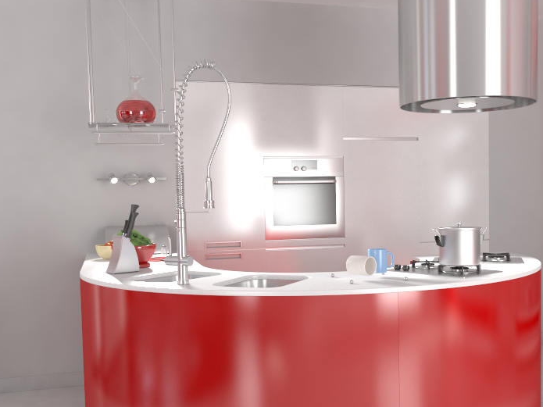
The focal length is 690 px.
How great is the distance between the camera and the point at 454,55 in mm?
2995

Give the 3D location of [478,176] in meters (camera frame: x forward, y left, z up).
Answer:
(5.32, -1.61, 0.21)

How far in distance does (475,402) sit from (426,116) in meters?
2.90

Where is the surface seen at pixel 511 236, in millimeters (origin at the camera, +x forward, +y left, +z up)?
(5394, -1906, -259)

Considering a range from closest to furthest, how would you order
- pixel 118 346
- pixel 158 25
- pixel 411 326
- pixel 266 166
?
pixel 411 326 < pixel 118 346 < pixel 158 25 < pixel 266 166

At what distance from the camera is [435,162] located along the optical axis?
5.24 metres

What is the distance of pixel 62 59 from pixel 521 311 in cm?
329

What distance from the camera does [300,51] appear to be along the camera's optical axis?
500 centimetres

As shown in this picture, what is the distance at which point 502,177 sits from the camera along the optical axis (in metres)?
5.37

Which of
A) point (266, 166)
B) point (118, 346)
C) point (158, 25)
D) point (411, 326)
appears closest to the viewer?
point (411, 326)

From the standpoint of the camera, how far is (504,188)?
5.38 m

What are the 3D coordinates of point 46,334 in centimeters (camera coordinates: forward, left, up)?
(463, 148, -87)

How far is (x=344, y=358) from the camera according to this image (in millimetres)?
2582

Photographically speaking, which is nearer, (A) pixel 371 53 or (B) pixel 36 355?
(B) pixel 36 355

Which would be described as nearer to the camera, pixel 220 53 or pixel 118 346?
pixel 118 346

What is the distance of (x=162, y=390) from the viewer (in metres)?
2.78

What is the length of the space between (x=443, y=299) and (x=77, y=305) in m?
2.82

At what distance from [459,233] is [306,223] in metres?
2.17

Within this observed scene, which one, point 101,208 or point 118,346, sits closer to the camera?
point 118,346

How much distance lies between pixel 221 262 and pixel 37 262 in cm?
120

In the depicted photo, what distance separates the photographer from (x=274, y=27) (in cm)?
496

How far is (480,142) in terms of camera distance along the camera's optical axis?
17.5 feet

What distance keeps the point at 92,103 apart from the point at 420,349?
280cm
